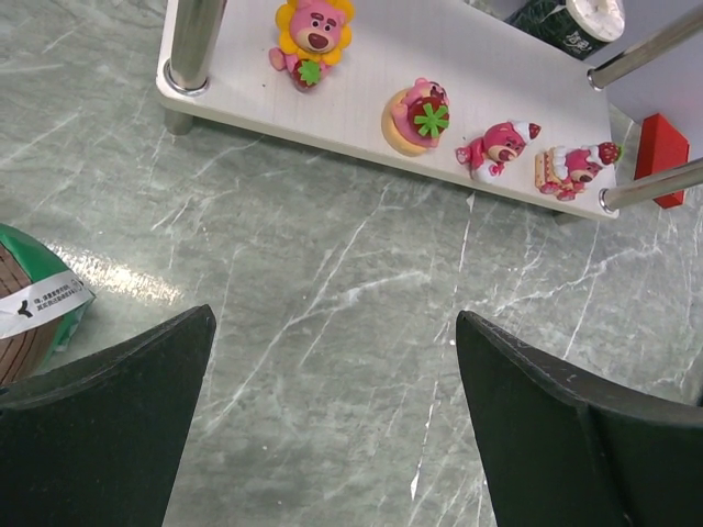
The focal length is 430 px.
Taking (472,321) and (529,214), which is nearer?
(472,321)

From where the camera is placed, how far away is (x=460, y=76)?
423 millimetres

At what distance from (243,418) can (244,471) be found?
3.9cm

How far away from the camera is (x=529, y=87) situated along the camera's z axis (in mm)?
469

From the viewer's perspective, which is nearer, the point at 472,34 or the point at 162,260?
the point at 162,260

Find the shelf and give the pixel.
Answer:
(352, 104)

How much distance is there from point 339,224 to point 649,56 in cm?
39.9

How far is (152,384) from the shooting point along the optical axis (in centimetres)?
10.4

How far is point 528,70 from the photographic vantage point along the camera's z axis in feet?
1.549

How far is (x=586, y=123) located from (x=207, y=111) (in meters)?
0.435

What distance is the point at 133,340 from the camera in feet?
0.358

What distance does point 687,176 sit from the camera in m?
0.414

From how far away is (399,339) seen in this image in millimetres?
413

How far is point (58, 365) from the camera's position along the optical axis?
0.291 metres

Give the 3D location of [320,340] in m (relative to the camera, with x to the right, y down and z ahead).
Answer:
(-0.026, 0.065, 0.377)

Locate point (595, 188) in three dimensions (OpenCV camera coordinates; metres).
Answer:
(0.282, -0.090, 0.490)

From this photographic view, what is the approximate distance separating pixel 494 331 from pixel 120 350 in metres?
0.096

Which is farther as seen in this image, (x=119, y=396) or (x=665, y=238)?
(x=665, y=238)
